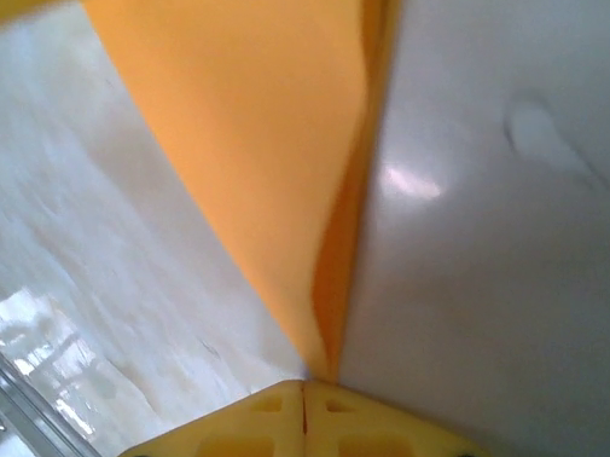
**Question:** Which is closest to the camera between the surface at [573, 197] and the surface at [0, 276]?
**Answer:** the surface at [573, 197]

**Question:** Distance between the paper at [265, 113] and the surface at [196, 352] please
I need it in centimetres.
**Answer:** around 6.8 cm

**Question:** Could you figure out which of the surface at [163, 46] and the surface at [196, 352] is farther away?
**Answer:** the surface at [196, 352]

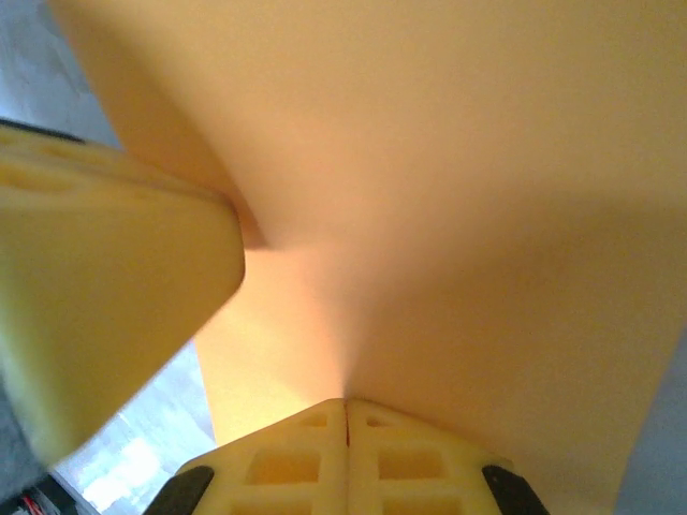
**Question:** Which is closest to the camera between the sheet at [451, 193] and the surface at [139, 499]?
**Answer:** the sheet at [451, 193]

**Question:** Distance between the sheet at [451, 193] and the surface at [488, 469] please
I need it in centimetres.
**Answer:** around 4.2 cm

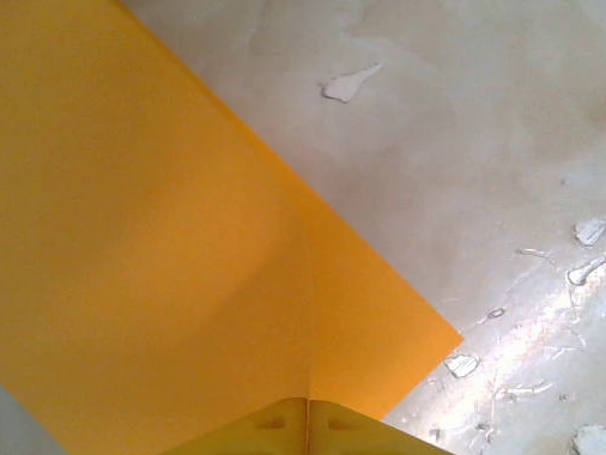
**Question:** Distance between the surface at [230, 435] and the paper at [109, 237] please
I need it in centimetres.
**Answer:** around 6.9 cm

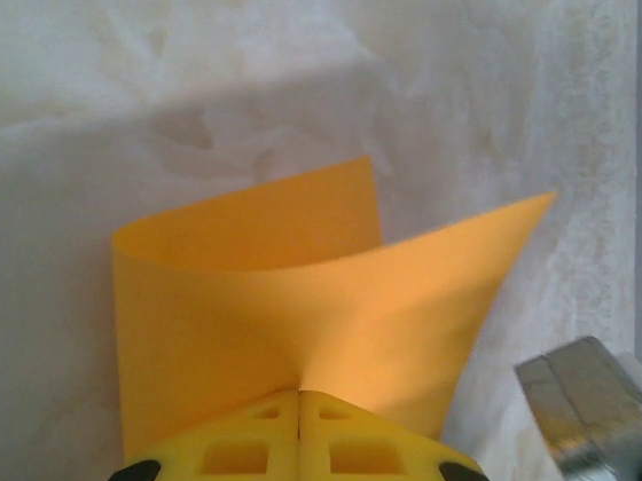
**Question:** Distance between the surface at [617, 158] and the paper at [280, 304] please
I need it in centimetres.
**Answer:** around 43.6 cm

